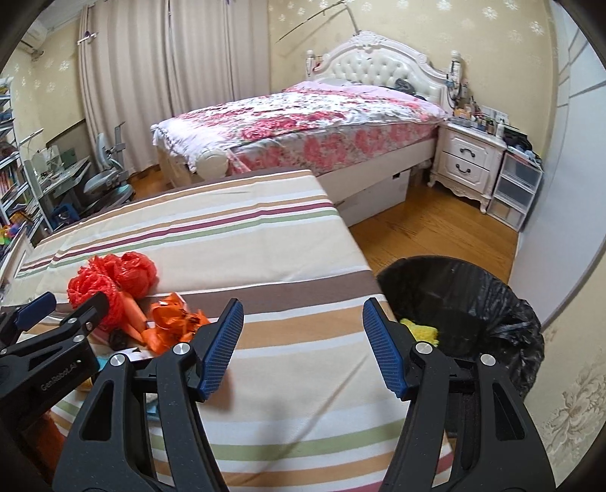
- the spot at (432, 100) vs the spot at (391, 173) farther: spot at (432, 100)
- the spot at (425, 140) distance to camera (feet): 4.4
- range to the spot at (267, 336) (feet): 0.6
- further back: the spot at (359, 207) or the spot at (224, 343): spot at (359, 207)
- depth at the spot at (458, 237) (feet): 3.9
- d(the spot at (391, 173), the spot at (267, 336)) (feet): 4.3
